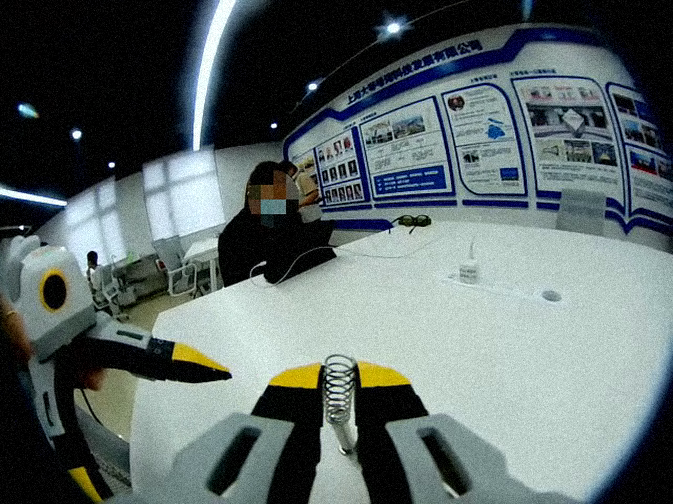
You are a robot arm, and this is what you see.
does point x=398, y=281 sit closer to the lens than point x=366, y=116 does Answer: Yep
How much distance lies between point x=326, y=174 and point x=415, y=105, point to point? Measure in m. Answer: Around 2.00 meters
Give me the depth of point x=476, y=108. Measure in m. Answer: Around 1.37 meters
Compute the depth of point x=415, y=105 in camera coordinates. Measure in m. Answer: Around 1.86 meters
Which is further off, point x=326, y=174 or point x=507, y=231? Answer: Point x=326, y=174
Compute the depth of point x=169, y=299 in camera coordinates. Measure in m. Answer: Around 3.02 meters
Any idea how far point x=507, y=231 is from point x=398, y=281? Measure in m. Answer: Around 0.55 meters
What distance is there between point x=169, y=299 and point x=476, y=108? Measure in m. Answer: Around 5.04 meters
